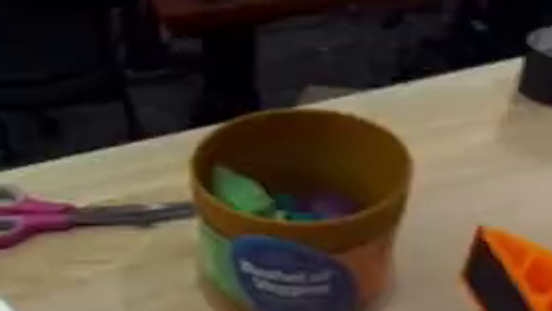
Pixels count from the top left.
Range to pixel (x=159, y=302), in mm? 493 millimeters.
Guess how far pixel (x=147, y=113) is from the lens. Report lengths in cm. 257.6 centimeters.
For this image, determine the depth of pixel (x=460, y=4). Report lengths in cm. 305.1 centimeters.
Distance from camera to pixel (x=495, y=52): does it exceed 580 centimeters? No.
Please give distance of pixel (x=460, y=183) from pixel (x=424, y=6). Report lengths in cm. 309.3 centimeters.
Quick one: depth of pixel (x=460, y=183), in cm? 62.9 centimeters.
